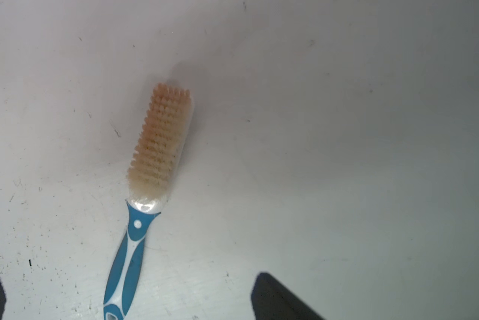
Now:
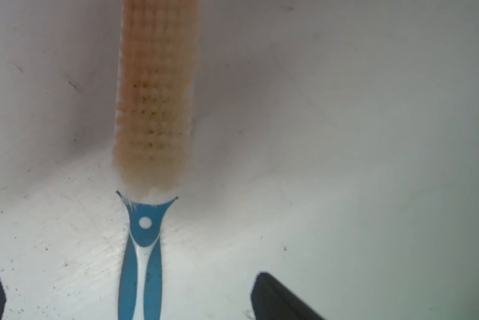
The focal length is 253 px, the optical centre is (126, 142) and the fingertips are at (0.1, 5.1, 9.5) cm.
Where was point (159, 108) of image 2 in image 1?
[157, 154]
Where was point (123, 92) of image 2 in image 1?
[140, 141]
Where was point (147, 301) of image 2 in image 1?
[127, 280]
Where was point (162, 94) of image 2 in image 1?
[160, 148]
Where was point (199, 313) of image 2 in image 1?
[161, 307]
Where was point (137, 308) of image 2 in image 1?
[120, 284]
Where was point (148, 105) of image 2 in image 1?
[151, 151]
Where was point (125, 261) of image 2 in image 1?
[119, 249]
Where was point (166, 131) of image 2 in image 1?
[158, 167]
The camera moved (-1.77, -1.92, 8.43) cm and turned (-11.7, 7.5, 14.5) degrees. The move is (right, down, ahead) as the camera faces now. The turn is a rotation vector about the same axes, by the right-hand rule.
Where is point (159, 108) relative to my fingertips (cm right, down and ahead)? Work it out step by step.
Same point in image 1: (157, 154)
Lens distortion: small
With the camera's turn undone = (157, 154) rotated by (11.7, -7.5, -14.5) degrees = (120, 99)
Disparity in x = 120 - 159 = -39 px
Pixels from centre = 120 - 126 = -6 px
Depth = (focal length × move right - pixels from centre × move ahead) / disparity = (253 × (-1.77) - (-6) × 8.43) / (-39) = (-447.81 - (-50.58)) / (-39) = -397.23 / (-39) = 10.2 cm
Right of the camera = (x - centre x) × depth / focal length = (159 - 126) × 10.2 / 253 = 1.3 cm
Down from the camera = (y - centre y) × depth / focal length = (108 - 142) × 10.2 / 253 = -1.4 cm
Offset = (right, down, depth) - fingertips = (1.3, -1.4, 10.2) - (0.1, 5.1, 9.5) = (1.2, -6.5, 0.7) cm
Between the fingers? no
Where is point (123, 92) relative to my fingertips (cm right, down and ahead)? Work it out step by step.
Same point in image 1: (140, 141)
Lens distortion: small
With the camera's turn undone = (140, 141) rotated by (11.7, -7.5, -14.5) degrees = (100, 90)
Disparity in x = 100 - 123 = -23 px
Pixels from centre = 100 - 126 = -26 px
Depth = (focal length × move right - pixels from centre × move ahead) / disparity = (253 × (-1.77) - (-26) × 8.43) / (-23) = (-447.81 - (-219.18)) / (-23) = -228.63 / (-23) = 9.9 cm
Right of the camera ≈ -0.1 cm
Down from the camera ≈ -1.8 cm
Offset = (right, down, depth) - fingertips = (-0.1, -1.8, 9.9) - (0.1, 5.1, 9.5) = (-0.2, -6.9, 0.4) cm
Between the fingers? no
